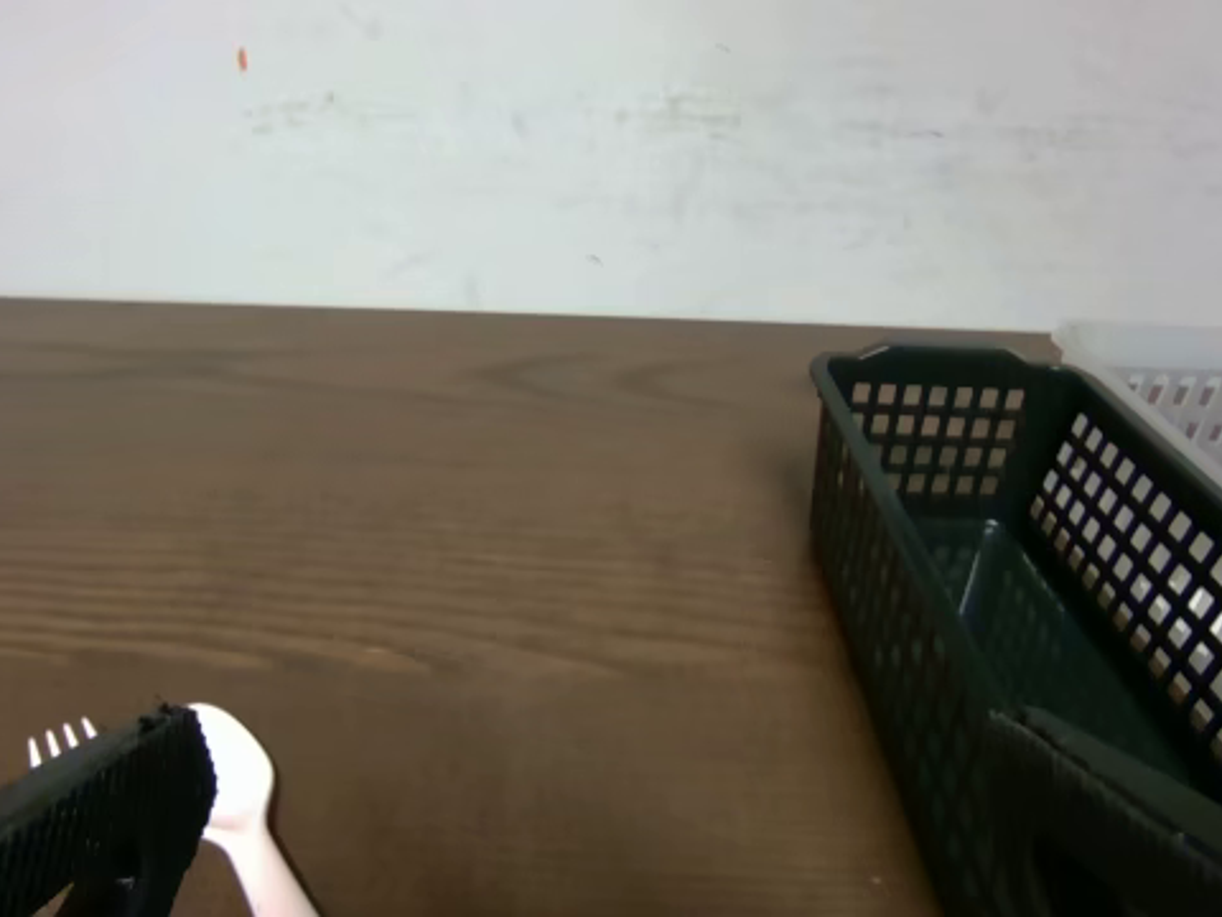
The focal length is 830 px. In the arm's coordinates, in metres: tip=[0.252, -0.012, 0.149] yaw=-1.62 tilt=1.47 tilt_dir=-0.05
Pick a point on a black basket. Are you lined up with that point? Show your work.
Black basket: pixel (1123, 673)
Spot straight below the gripper: below the picture
Gap right in the picture ≈ 0.220 m
Gap up in the picture ≈ 0.166 m
Picture right, in the arm's axes = (cos(yaw), sin(yaw)) = (cos(-1.62), sin(-1.62)) = (-0.049, -0.999)
Picture up, in the arm's axes = (-sin(yaw), cos(yaw)) = (0.999, -0.049)
Move = gap right × picture right + gap up × picture up = 0.220 × (-0.049, -0.999) + 0.166 × (0.999, -0.049) = (0.155, -0.228) m
New position = tip + move = (0.252, -0.012) + (0.155, -0.228) = (0.407, -0.240) m
Length of the move = √(0.155² + (-0.228)²) = 0.276 m
Lined up (within 0.02 m)? 0.276 ≥ 0.02, so no
